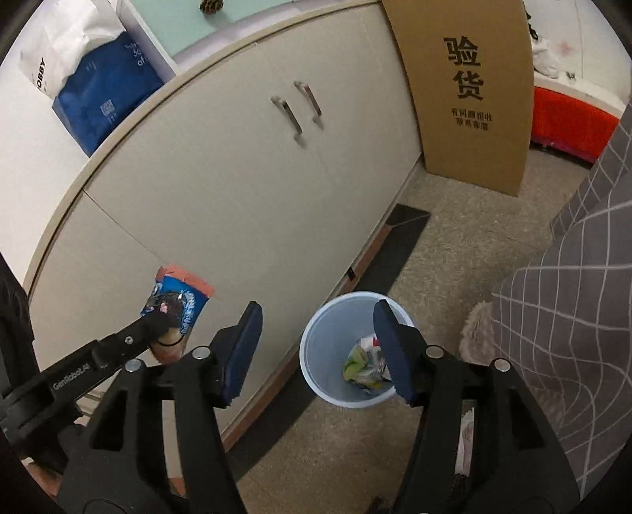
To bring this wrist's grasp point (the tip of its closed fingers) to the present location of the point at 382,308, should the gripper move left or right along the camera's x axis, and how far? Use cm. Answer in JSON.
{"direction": "right", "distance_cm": 2.9}

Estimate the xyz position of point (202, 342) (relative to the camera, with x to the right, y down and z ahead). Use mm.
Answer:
(-251, 218, 459)

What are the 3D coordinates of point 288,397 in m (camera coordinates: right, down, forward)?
(-0.096, 0.509, 0.684)

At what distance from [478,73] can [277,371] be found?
44.65 inches

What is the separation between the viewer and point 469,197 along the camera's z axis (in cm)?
82.7

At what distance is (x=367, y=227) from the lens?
2.628 ft

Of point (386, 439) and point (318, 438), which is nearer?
point (386, 439)

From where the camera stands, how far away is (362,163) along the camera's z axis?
2.194 feet

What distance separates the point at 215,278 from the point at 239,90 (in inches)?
13.84

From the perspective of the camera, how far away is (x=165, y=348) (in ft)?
0.46

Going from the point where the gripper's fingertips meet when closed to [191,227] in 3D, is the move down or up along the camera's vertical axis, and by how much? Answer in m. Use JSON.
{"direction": "up", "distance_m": 0.063}

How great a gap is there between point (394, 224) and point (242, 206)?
63.6 cm

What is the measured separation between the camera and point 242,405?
0.63 meters

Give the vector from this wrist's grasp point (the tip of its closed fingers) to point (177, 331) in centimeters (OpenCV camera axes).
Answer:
(-10.6, 2.9, 2.2)

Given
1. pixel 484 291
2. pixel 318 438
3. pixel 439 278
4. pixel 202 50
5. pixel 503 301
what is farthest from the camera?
pixel 439 278

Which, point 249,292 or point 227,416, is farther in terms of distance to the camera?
point 227,416

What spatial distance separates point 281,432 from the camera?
0.61 m

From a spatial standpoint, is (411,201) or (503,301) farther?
(411,201)

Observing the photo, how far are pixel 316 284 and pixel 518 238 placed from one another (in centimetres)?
73.1

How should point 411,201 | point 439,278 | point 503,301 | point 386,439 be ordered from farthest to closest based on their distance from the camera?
1. point 411,201
2. point 439,278
3. point 386,439
4. point 503,301

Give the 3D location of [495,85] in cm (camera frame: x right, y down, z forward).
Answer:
(54.2, -48.1, 47.2)

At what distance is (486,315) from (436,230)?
0.55 meters

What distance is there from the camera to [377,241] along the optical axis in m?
0.88

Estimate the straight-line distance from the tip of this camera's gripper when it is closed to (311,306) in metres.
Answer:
0.60

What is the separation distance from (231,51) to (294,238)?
1.386 ft

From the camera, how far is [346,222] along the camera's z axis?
2.297ft

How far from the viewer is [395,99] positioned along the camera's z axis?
0.69 m
